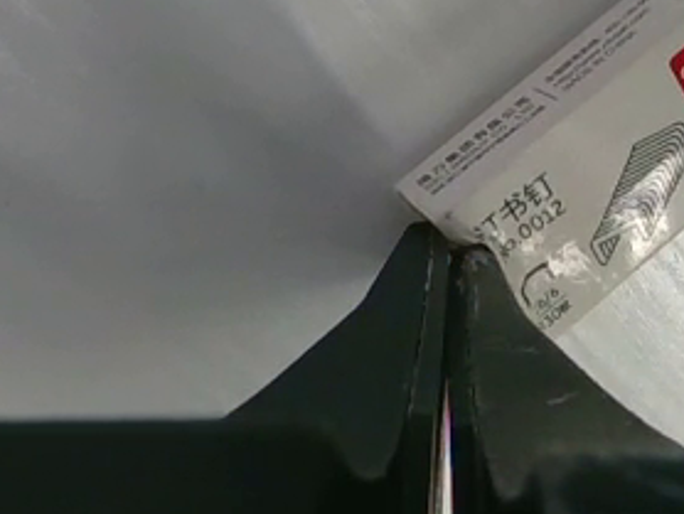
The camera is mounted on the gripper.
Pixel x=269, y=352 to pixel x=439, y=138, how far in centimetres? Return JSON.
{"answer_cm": 4}
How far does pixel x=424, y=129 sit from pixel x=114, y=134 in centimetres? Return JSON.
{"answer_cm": 4}
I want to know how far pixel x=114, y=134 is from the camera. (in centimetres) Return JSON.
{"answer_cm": 13}
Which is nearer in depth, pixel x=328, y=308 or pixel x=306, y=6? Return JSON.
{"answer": "pixel x=306, y=6"}
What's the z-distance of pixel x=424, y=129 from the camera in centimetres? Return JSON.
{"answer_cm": 14}
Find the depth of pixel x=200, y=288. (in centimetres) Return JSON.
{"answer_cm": 14}
